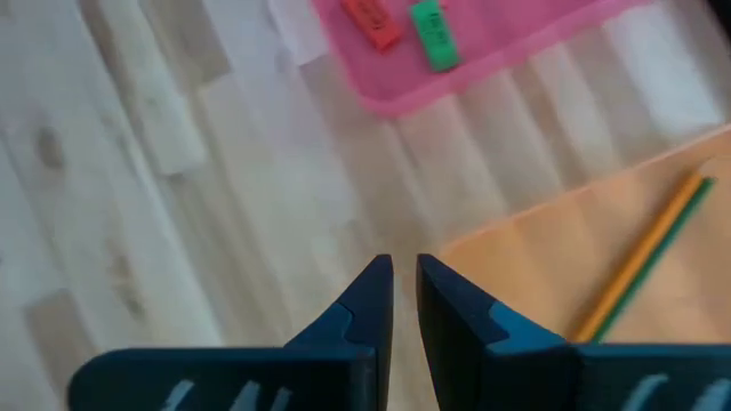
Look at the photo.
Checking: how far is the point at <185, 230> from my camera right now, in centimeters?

approx. 26.8 centimeters

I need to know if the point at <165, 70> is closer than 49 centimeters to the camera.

yes

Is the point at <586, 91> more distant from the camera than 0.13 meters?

yes

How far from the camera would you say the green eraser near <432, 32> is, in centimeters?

approx. 25.6 centimeters

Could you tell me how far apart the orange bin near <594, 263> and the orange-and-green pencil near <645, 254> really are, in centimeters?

approx. 3.3 centimeters

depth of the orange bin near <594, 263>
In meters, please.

approx. 0.254 meters

